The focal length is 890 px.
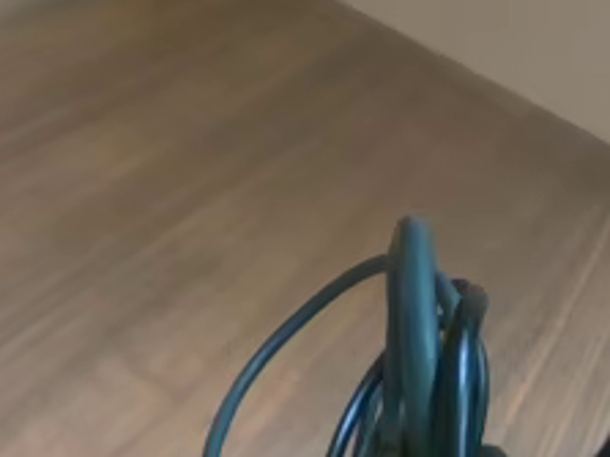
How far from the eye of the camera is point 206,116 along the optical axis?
2.440 ft

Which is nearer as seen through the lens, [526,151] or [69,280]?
[69,280]

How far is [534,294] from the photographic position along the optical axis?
665mm

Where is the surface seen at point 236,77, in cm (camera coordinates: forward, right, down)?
(79.1, -5.7, -13.3)

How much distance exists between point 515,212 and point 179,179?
10.81 inches

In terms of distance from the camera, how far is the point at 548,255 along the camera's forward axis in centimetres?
70.0

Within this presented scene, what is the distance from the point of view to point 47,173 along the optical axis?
2.165 ft

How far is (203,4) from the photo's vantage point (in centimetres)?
86.7

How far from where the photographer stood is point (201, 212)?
0.66 metres

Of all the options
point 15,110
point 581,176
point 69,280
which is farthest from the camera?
point 581,176

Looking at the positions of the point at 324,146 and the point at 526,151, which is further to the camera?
the point at 526,151

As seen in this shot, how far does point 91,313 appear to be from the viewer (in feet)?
1.89

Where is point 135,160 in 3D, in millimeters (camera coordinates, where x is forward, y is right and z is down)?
(687, -123, -52)

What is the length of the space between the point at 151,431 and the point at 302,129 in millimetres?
313

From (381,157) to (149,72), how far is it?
209 mm

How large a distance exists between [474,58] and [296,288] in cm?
37.7

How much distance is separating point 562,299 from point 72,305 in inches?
13.74

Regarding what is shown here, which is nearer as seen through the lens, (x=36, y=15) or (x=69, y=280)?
(x=69, y=280)

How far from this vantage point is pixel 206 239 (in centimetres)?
64.2

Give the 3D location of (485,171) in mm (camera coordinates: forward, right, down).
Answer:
(767, 160, -51)

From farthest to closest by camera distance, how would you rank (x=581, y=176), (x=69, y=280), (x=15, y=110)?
1. (x=581, y=176)
2. (x=15, y=110)
3. (x=69, y=280)

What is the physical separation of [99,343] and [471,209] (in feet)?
1.03

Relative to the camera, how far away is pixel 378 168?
28.99 inches
